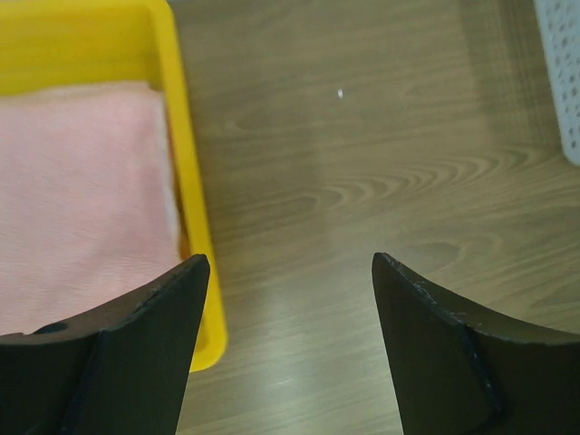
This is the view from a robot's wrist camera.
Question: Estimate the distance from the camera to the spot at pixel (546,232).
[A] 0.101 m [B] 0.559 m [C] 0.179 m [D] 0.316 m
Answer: D

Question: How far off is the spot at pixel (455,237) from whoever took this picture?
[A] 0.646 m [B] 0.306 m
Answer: B

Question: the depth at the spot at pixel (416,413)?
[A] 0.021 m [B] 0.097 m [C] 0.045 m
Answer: B

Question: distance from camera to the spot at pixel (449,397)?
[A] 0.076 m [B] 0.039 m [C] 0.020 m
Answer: A

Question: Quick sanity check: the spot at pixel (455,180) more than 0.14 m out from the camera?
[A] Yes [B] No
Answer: A

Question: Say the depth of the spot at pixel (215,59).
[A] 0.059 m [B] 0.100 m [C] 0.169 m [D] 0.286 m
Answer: D

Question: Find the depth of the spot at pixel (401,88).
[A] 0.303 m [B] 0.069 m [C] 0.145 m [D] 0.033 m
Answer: A

